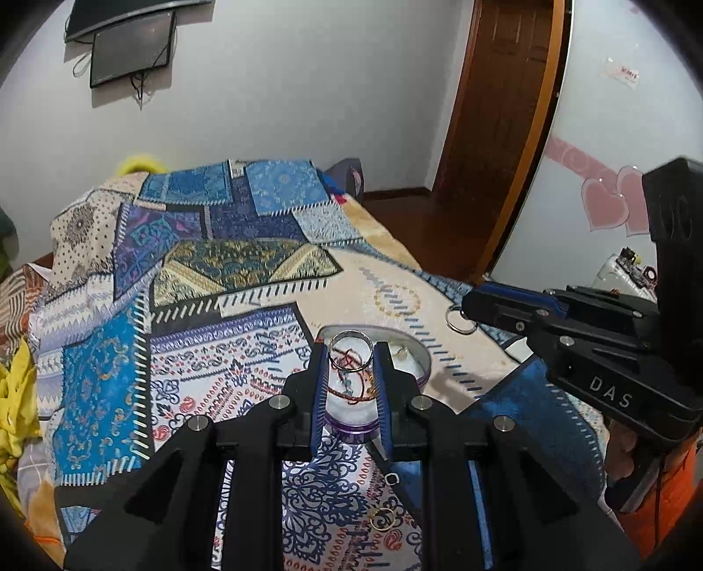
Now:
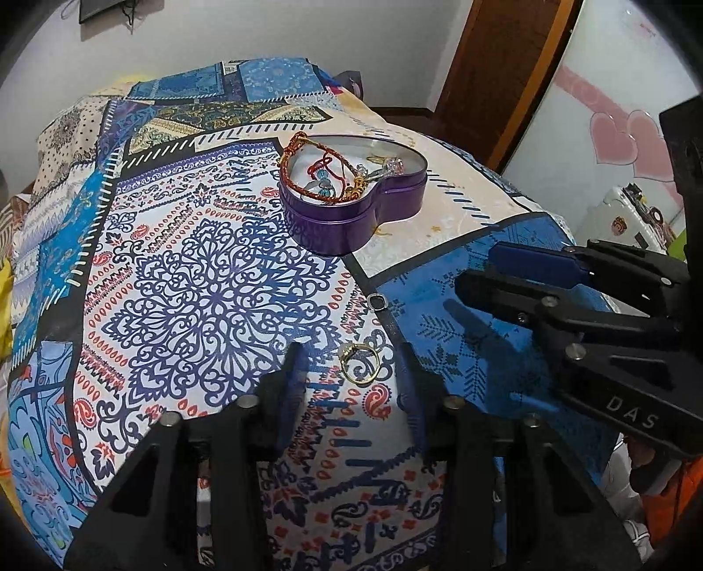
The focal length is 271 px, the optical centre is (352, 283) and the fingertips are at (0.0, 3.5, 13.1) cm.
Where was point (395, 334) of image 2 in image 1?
[404, 498]
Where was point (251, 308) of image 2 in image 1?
[301, 484]
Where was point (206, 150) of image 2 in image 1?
[231, 316]
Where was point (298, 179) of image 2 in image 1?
[328, 376]
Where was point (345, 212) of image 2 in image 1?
[367, 418]
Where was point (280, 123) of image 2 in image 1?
[296, 282]
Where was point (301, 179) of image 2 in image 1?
[330, 377]
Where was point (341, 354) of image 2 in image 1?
[368, 514]
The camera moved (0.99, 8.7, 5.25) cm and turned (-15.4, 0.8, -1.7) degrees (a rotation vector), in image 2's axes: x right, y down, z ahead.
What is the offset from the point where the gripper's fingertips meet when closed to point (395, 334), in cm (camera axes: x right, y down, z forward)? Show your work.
In image 1: (404, 498)
Lens distortion: too large to triangulate
Depth: about 13.1 cm
Right of the camera: about 2.2 cm
Down from the camera: about 2.6 cm
From the fingertips = (right, down, depth) - fingertips = (2.2, 2.6, 13.1) - (0.0, 3.5, 13.1) = (2.2, -0.9, 0.0) cm
Would the fingertips close on that exact spot? maybe
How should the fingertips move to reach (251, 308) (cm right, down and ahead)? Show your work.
In image 1: (301, 484)
Lens distortion: too large to triangulate
Depth: about 13.4 cm
Right of the camera: about -5.2 cm
Down from the camera: about 1.3 cm
From the fingertips = (right, down, depth) - fingertips = (-5.2, 1.3, 13.4) - (0.0, 3.5, 13.1) = (-5.2, -2.2, 0.3) cm
Would the fingertips close on that exact spot? no
